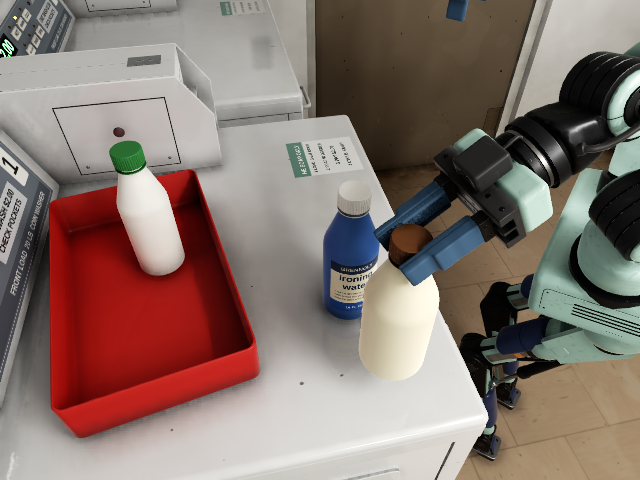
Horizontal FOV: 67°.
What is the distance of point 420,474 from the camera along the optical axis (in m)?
0.663

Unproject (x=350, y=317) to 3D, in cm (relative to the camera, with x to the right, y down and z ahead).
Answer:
(4.1, 10.4, 65.3)

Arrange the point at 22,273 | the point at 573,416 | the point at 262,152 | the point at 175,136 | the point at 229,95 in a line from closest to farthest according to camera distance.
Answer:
the point at 22,273 < the point at 175,136 < the point at 262,152 < the point at 229,95 < the point at 573,416

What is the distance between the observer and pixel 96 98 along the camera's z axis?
77.0 cm

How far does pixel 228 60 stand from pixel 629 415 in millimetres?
1588

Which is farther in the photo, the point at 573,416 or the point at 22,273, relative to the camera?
the point at 573,416

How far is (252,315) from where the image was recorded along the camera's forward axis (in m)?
0.667

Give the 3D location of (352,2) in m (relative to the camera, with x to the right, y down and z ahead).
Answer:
(0.120, -0.877, 1.794)

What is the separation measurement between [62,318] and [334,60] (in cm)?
159.8

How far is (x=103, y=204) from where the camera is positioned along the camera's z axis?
76.6cm

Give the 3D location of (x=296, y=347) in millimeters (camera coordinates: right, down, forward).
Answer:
(-31, 140, 632)

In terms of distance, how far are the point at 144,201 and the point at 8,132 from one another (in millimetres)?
342

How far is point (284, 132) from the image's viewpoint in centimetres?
98.5

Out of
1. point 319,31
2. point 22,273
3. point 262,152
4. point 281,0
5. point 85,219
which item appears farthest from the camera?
point 319,31

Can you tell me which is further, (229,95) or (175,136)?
(229,95)

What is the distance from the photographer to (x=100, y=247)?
0.753m

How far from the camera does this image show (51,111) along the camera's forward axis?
0.769 metres

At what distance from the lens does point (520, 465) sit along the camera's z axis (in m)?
1.415

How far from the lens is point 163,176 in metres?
0.773

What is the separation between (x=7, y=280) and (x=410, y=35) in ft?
5.676

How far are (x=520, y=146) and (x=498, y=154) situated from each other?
1.03 inches

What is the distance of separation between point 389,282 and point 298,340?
226mm

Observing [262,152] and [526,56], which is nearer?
[262,152]
